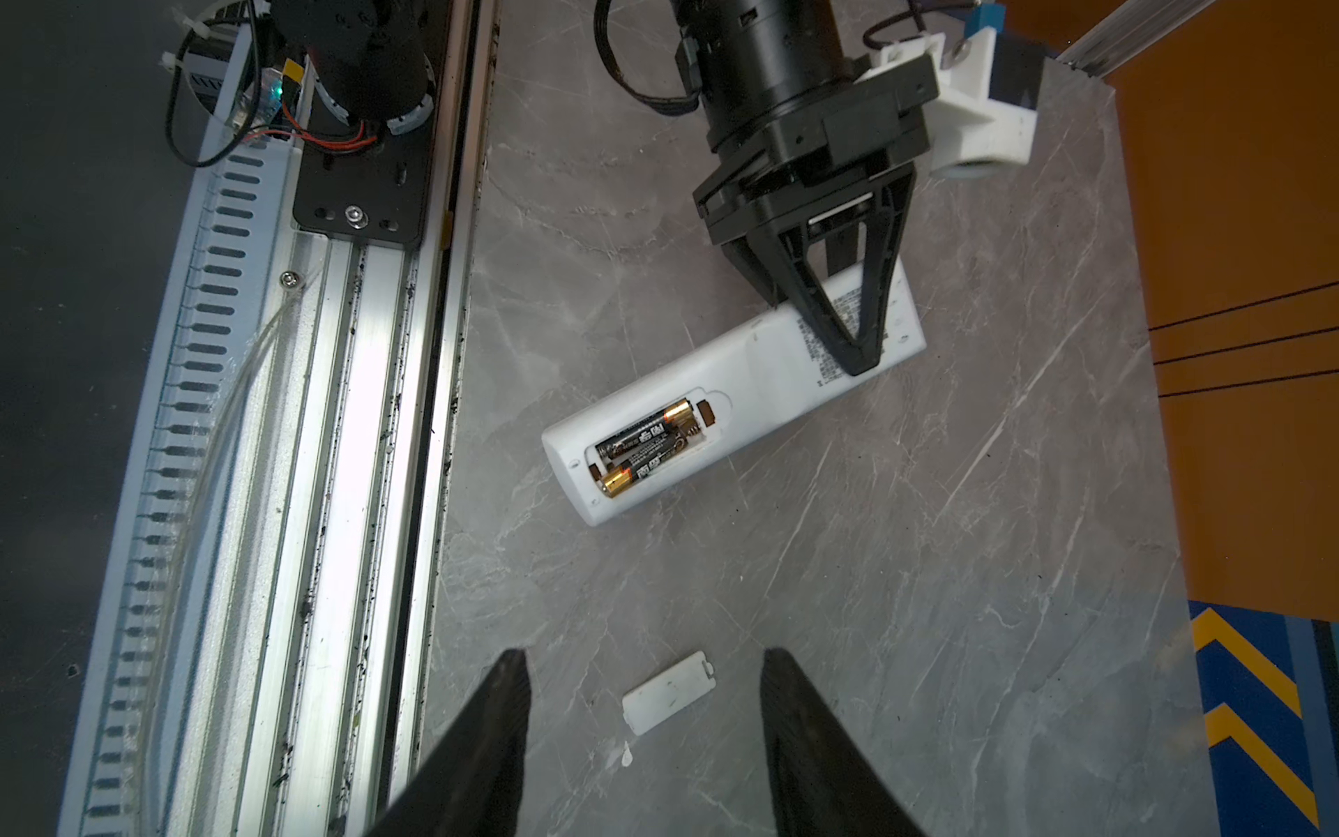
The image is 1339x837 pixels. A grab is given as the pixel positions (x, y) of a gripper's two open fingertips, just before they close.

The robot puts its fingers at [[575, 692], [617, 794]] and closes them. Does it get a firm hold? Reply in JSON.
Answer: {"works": false, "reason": "misses"}

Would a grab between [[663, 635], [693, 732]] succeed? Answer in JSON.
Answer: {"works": true}

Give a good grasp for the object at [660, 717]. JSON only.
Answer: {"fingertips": [[653, 654], [683, 725]]}

